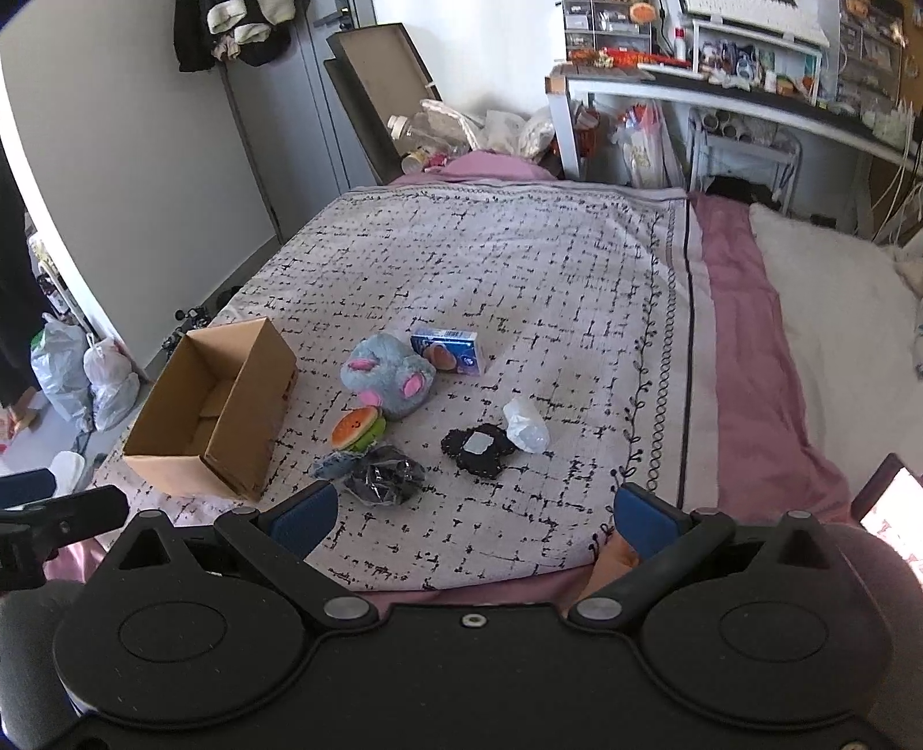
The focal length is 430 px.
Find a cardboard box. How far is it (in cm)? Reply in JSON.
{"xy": [216, 373], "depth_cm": 52.8}
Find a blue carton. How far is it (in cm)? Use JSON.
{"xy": [450, 350], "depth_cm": 44.1}
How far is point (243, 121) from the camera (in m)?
1.398
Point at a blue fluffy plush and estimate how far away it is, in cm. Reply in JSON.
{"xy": [382, 371], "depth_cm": 40.4}
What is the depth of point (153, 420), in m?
0.412
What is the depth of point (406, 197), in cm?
82.5
